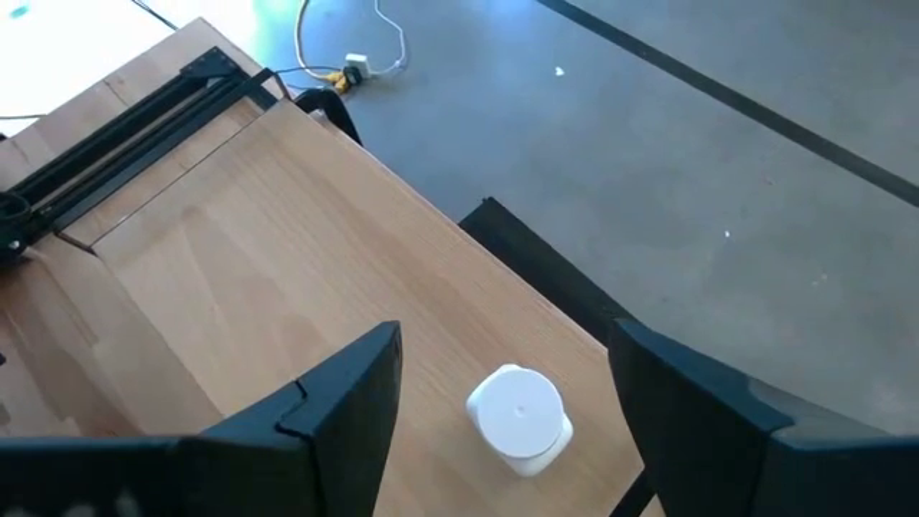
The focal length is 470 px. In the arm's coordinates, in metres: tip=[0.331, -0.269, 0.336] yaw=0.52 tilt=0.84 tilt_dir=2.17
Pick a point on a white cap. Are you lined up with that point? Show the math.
White cap: at (519, 411)
Spot straight below the gripper: (514, 415)
Error right in the image: about 0.002 m
Error up in the image: about 0.001 m
Image right, in the arm's axes = (cos(yaw), sin(yaw)) = (cos(0.52), sin(0.52)) = (0.868, 0.497)
Image up, in the arm's axes = (-sin(yaw), cos(yaw)) = (-0.497, 0.868)
Move = error right * image right + error up * image up = 0.002 * (0.868, 0.497) + 0.001 * (-0.497, 0.868) = (0.001, 0.002) m
Target = tip + move = (0.331, -0.269) + (0.001, 0.002) = (0.332, -0.267) m
Length of the move = sqrt(0.001^2 + 0.002^2) = 0.002 m
Lined up (within 0.02 m)? 0.002 < 0.02, so yes
